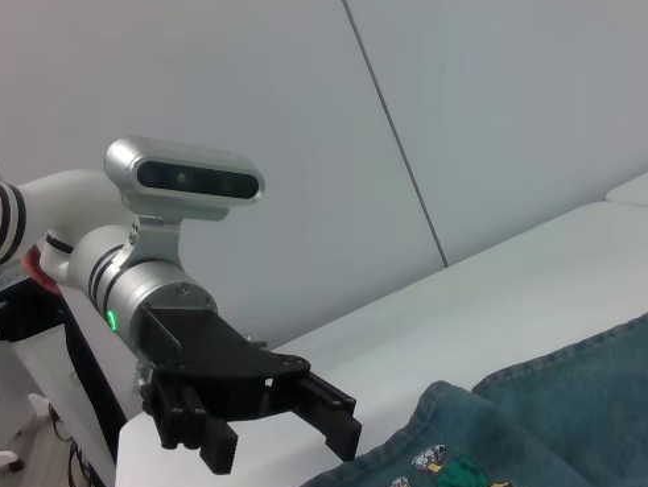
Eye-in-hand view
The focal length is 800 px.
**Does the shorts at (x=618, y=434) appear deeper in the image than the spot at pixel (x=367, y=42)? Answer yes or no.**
no

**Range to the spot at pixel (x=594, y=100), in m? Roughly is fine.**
0.93 m

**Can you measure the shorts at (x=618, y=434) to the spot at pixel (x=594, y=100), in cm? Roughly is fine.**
54 cm

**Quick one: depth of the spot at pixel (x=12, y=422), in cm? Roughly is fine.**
316 cm

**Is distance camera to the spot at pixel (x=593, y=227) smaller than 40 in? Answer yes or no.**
yes

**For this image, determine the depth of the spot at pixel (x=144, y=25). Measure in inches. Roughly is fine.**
32 in

